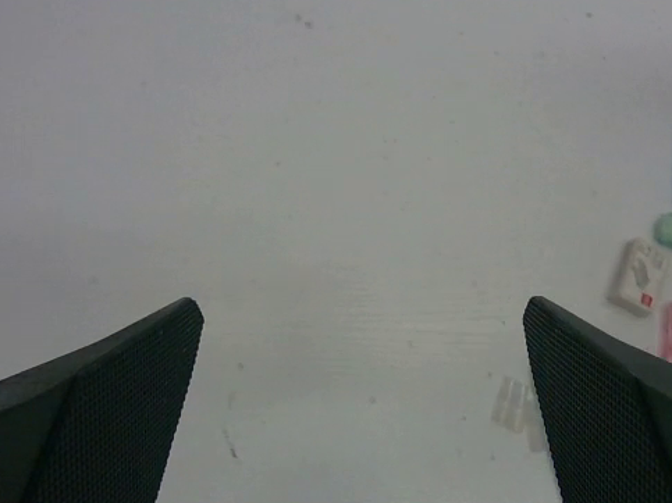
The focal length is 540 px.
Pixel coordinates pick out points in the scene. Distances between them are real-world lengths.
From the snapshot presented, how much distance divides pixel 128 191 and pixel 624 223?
38.5cm

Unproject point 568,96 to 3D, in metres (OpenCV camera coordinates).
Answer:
(0.202, -0.135, 0.453)

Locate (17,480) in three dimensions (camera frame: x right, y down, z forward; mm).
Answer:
(-45, 33, 81)

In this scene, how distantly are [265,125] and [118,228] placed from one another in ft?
0.434

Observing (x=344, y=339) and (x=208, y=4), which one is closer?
(x=344, y=339)

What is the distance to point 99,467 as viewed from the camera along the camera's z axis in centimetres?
10.3

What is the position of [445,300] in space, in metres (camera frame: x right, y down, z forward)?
(0.081, 0.036, 0.394)

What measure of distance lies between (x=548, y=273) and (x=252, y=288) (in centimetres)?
22.2

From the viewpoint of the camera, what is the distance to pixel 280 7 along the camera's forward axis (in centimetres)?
46.6

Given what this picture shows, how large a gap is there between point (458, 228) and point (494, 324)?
0.078 meters

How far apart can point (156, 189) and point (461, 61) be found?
271 millimetres

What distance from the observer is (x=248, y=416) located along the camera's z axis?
1.199ft

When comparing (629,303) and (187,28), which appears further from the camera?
(187,28)

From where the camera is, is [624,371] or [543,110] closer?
[624,371]

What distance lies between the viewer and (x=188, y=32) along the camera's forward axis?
454 mm

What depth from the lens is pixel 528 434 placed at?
1.205 ft

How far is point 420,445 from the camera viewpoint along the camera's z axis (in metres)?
0.363

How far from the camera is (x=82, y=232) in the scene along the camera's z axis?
0.399 meters

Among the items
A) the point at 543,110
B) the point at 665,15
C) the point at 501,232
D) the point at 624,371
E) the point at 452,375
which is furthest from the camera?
the point at 665,15

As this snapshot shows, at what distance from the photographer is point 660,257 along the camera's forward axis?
39.4cm

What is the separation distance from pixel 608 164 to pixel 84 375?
443 millimetres

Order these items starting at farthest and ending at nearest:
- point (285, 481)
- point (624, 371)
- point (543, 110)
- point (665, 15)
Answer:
point (665, 15) > point (543, 110) > point (285, 481) > point (624, 371)

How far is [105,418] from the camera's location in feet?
0.343
